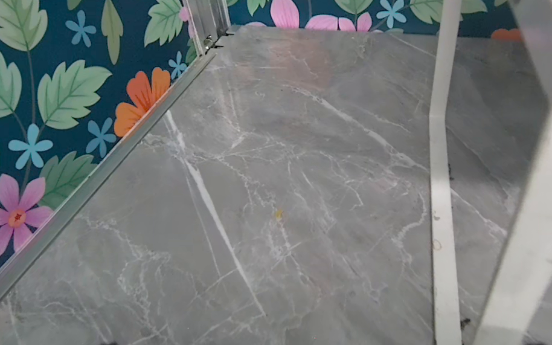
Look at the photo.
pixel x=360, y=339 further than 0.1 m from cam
Yes
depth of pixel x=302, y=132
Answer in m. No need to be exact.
The z-distance from the camera to pixel x=302, y=132 is 0.32 m.
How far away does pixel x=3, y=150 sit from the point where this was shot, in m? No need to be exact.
The range from the camera to pixel x=3, y=150 is 0.33 m.
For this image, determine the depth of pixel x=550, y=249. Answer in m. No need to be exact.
Relative to the camera, pixel x=550, y=249 sits at a depth of 0.09 m.
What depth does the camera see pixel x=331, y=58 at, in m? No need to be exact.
The distance between the lens and pixel x=331, y=58 is 0.39 m.
